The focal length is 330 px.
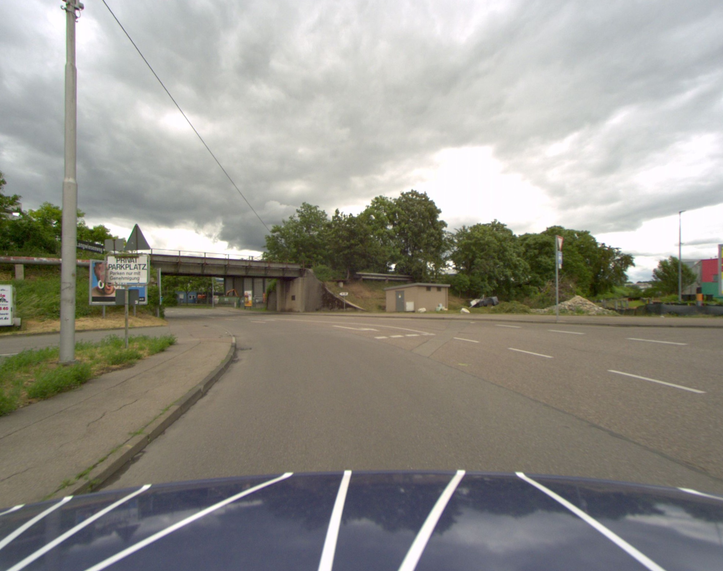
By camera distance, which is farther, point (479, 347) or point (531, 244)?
point (531, 244)

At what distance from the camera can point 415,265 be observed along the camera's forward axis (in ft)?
167

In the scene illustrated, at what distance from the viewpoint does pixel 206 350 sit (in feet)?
35.8

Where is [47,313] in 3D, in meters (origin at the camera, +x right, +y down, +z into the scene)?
(-18.50, 1.63, 18.94)

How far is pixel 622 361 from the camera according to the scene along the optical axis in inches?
305

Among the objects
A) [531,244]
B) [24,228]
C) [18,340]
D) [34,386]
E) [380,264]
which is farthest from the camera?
[531,244]

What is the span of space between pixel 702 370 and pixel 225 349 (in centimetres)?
1229

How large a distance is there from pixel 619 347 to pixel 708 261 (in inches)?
2103

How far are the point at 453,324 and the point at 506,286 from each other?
51424mm

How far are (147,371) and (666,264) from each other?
6164cm

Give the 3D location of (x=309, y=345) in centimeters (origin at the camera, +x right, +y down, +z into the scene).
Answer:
(-200, 228, 1260)

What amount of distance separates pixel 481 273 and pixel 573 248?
104 ft

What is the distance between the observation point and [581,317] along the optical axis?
65.9 ft

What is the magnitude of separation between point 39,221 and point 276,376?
37.8 metres

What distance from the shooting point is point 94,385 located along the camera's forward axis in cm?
610

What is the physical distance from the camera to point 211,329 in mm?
20287

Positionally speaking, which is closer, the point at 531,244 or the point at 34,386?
the point at 34,386

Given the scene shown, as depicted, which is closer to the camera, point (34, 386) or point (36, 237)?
point (34, 386)

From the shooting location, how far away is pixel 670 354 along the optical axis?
827 cm

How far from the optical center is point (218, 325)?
23275 mm

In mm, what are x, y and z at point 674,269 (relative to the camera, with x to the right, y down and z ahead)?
(42428, -2074, 47329)

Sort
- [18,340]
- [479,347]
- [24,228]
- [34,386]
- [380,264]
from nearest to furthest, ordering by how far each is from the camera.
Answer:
[34,386] < [479,347] < [18,340] < [24,228] < [380,264]

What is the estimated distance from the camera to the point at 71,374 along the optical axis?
6090mm
